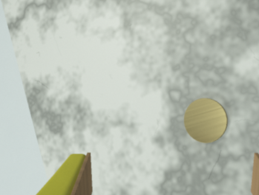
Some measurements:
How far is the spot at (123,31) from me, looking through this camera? About 202 mm from the camera.
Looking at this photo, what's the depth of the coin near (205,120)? Looks like 171 mm.
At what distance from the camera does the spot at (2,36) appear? 261 mm from the camera.
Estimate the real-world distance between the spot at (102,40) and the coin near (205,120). Best guess: 86 mm.
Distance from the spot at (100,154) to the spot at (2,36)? I'd say 130 mm.
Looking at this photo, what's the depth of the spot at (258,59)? It's roughly 160 mm from the lens.
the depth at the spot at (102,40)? Approximately 210 mm.
